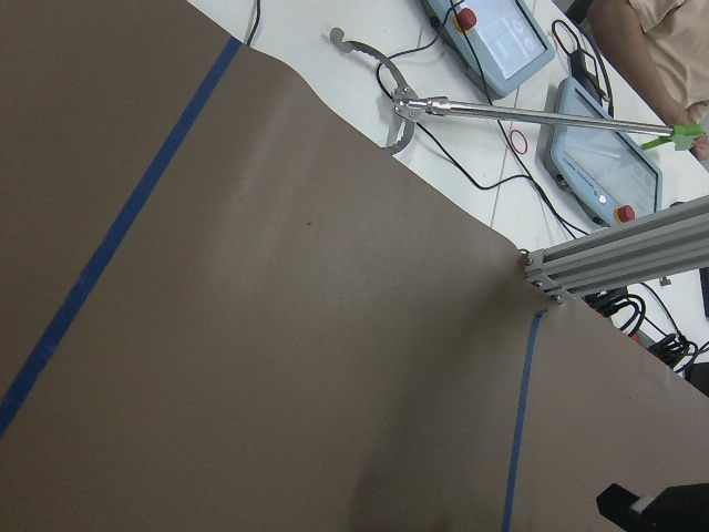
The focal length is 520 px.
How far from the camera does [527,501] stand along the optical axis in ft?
1.587

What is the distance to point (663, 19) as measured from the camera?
119.9 centimetres

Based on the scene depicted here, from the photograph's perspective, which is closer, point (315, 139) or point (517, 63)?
point (315, 139)

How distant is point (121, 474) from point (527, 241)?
0.629m

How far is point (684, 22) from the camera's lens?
1188 mm

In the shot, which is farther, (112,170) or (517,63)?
(517,63)

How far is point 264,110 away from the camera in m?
0.429

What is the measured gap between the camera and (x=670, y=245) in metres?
0.452

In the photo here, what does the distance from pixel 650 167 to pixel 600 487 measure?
695mm

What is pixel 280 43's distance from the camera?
0.596m

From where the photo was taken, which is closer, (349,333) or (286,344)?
(286,344)

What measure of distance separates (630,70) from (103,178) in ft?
4.095

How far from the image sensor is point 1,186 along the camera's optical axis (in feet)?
1.013

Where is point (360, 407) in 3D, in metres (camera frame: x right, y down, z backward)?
(0.004, 0.110, -0.409)

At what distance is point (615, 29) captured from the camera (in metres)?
1.190

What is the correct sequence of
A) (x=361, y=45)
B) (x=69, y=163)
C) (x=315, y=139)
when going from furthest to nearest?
1. (x=361, y=45)
2. (x=315, y=139)
3. (x=69, y=163)

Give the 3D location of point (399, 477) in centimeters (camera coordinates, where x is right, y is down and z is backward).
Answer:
(3.5, 16.6, -41.2)

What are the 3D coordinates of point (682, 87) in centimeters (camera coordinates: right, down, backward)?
(80.3, -44.6, -125.5)

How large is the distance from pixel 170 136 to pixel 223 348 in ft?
0.522

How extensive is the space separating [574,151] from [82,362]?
0.800 m

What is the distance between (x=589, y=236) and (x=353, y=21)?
0.409 metres

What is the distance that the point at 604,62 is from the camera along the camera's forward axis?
1.071 metres

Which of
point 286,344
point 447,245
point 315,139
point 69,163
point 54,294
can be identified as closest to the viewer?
point 54,294
